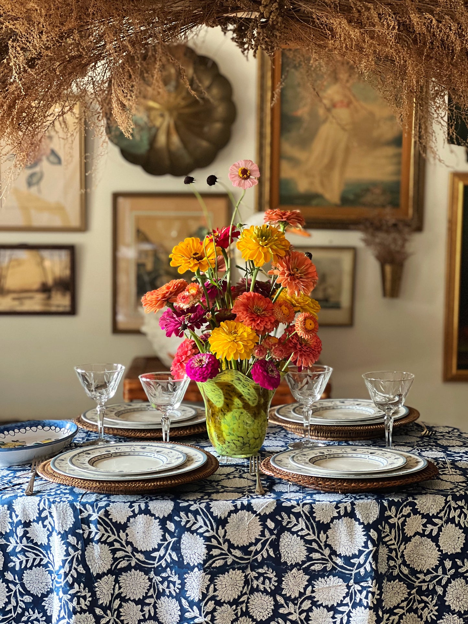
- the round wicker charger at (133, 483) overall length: 0.30m.
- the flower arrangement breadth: 0.33m.
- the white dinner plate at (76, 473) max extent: 0.28m.
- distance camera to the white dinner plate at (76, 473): 1.73m.
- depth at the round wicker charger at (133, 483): 1.70m.
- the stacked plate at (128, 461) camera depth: 1.83m.
